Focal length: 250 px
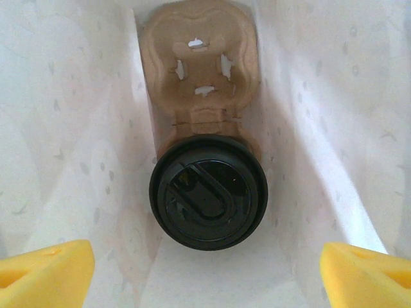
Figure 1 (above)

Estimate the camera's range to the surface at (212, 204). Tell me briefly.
I'd estimate 17.5 centimeters.

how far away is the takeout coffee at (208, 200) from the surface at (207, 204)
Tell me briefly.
roughly 0.3 centimeters

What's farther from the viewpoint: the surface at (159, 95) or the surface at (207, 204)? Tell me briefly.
My answer is the surface at (159, 95).

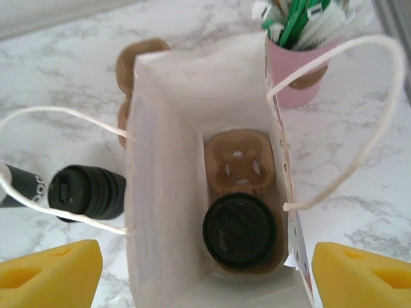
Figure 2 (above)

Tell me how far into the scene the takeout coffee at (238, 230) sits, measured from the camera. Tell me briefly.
29.0 centimeters, roughly.

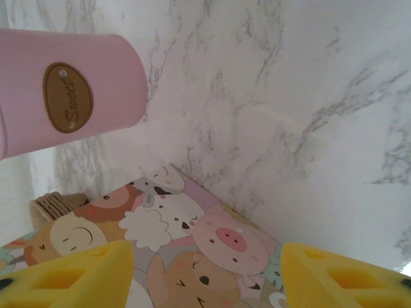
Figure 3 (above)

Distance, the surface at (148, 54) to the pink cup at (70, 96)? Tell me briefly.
It comes to 9.0 centimeters.

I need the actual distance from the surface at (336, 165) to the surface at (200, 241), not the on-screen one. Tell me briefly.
They're about 11.9 centimeters apart.

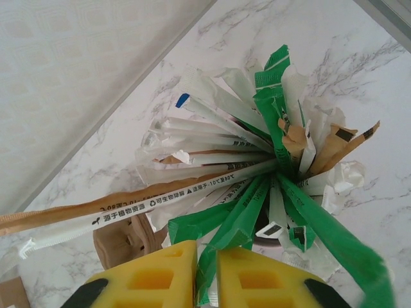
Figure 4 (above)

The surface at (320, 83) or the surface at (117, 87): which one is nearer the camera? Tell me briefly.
The surface at (320, 83) is the nearer one.

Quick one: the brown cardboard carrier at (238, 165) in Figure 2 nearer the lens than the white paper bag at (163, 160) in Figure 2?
no

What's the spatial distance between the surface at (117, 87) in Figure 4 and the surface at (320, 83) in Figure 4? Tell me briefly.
About 35.6 centimeters apart.

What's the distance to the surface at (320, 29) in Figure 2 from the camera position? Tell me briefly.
The depth is 27.6 centimeters.

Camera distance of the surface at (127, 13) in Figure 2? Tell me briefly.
About 59.8 centimeters from the camera.

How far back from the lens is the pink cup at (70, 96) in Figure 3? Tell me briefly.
It's 20.7 centimeters away.

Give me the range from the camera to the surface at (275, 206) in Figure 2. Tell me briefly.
38.1 centimeters or so.

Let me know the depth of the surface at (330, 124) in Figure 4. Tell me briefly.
The surface at (330, 124) in Figure 4 sits about 11.6 centimeters away.

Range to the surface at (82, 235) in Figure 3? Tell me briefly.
Roughly 18.3 centimeters from the viewpoint.

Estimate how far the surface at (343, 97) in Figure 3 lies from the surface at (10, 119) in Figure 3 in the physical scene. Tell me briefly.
Just about 23.0 centimeters.

